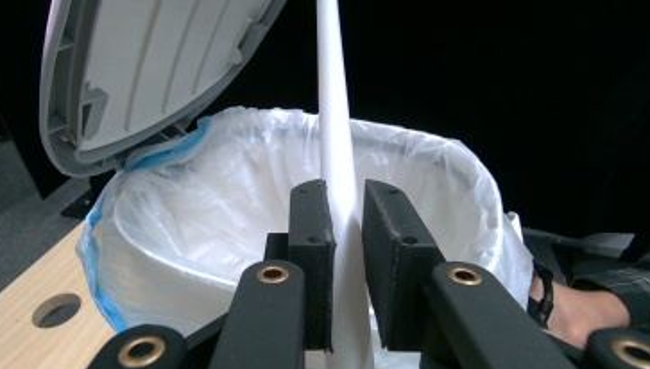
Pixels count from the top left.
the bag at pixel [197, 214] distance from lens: 0.251 metres
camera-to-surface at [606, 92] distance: 1.080 metres
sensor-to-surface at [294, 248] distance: 0.077 metres
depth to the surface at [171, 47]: 0.197 metres
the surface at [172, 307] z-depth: 0.175 metres
